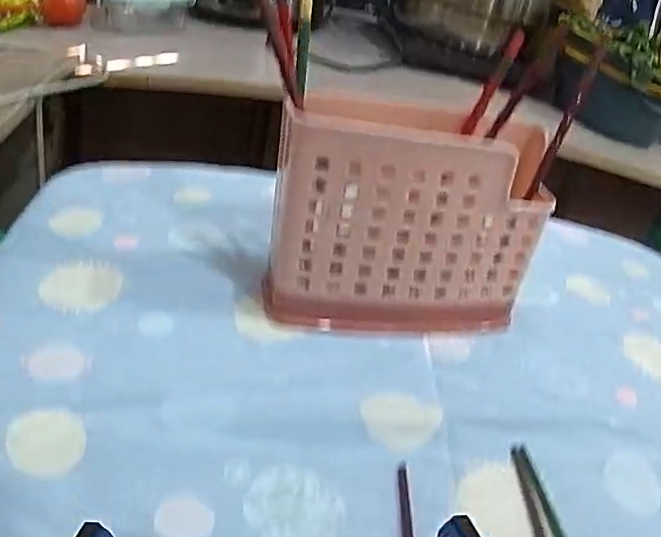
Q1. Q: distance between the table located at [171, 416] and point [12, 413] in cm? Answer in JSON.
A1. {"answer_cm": 9.2}

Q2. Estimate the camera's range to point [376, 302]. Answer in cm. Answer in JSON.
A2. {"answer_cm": 40.5}

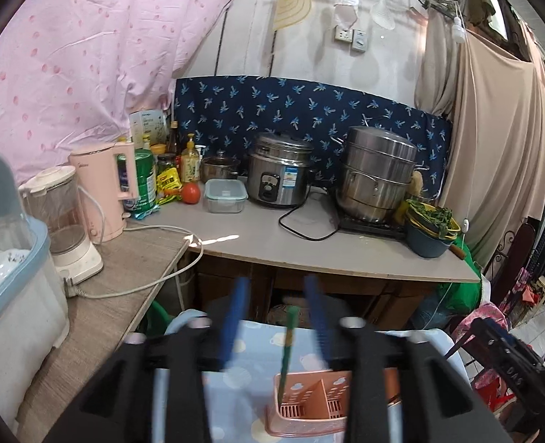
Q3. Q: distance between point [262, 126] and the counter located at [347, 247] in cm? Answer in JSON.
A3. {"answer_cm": 67.1}

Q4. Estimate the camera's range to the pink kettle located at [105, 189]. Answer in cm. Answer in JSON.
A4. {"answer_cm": 43.5}

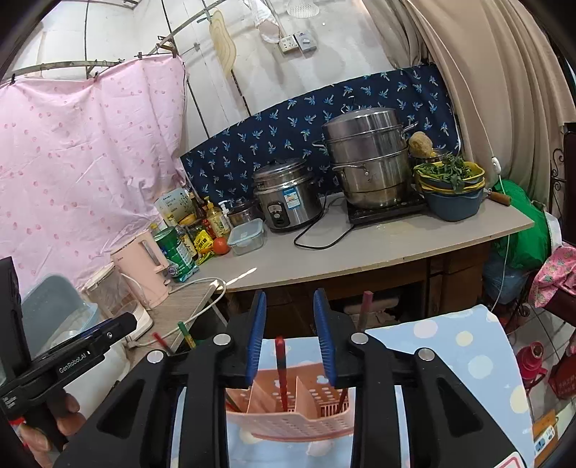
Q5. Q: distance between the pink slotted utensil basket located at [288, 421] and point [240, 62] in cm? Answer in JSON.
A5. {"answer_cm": 138.9}

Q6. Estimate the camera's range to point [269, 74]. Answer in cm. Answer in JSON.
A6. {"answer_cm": 91.4}

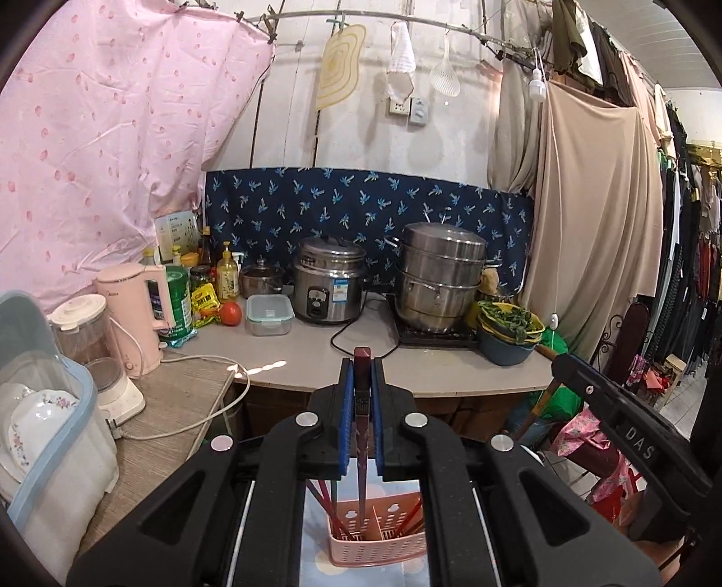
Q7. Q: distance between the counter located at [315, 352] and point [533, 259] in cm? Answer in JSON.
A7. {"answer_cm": 96.1}

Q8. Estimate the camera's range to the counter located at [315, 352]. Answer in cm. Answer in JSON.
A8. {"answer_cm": 76.2}

